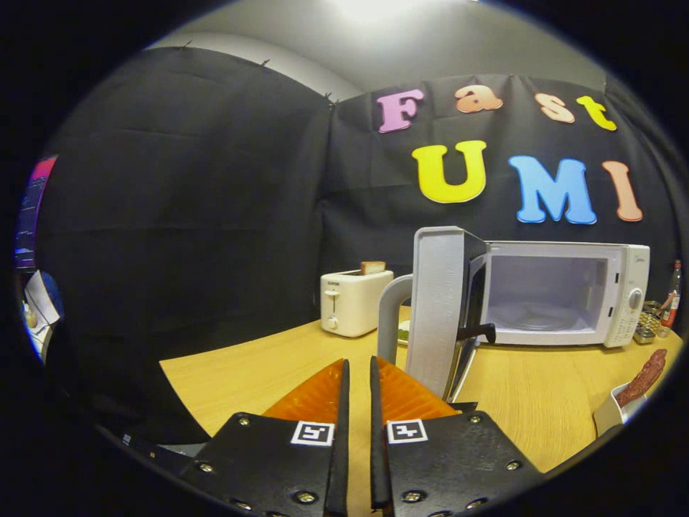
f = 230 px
Which one is closer up, point [464, 418] or point [485, 177]? Point [464, 418].
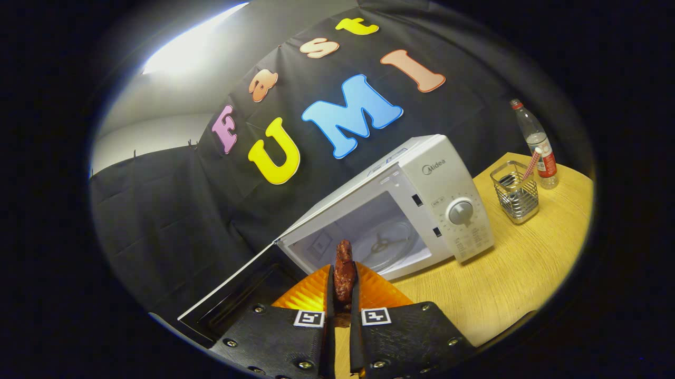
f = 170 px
Which one is closer up, point [389, 179] or point [212, 188]? Point [389, 179].
